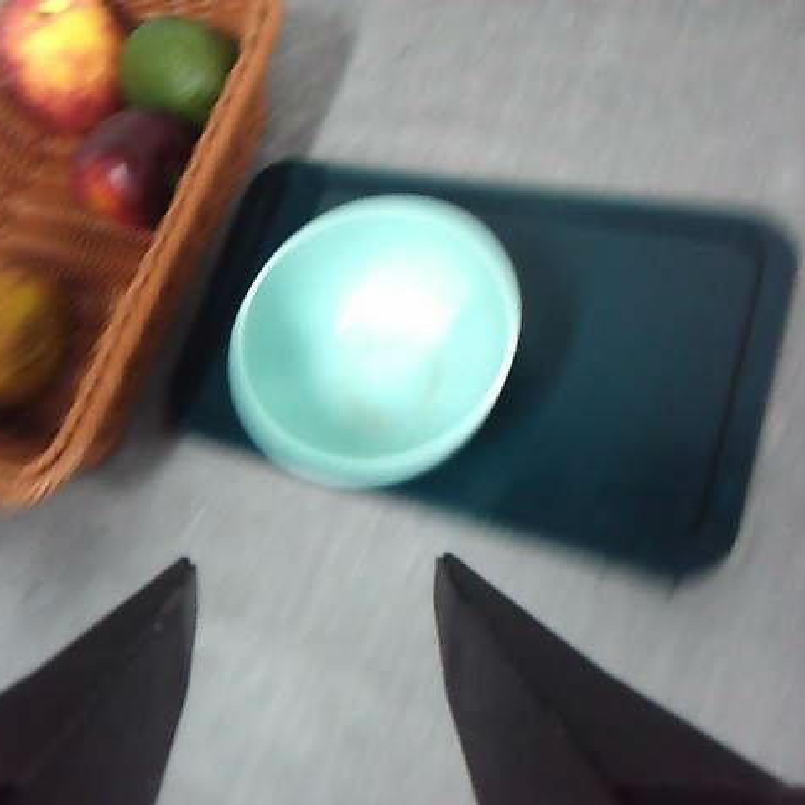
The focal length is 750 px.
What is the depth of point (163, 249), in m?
0.36
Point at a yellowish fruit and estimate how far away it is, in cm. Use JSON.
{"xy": [10, 336], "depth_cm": 37.9}
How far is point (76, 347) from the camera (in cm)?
42.1
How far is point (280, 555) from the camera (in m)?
0.35
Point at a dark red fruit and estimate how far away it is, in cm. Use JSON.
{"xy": [135, 168], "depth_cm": 37.9}
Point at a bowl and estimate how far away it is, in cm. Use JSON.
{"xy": [374, 336], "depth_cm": 36.4}
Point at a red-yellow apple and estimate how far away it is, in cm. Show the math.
Pixel: (61, 56)
Opposite edges: (2, 66), (118, 66)
Apparent size = 118 - 2 = 116 px
Real size ~ 6.5 cm
Depth = focal length * real size / apparent size = 750 * 6.5 / 116 = 42.0 cm
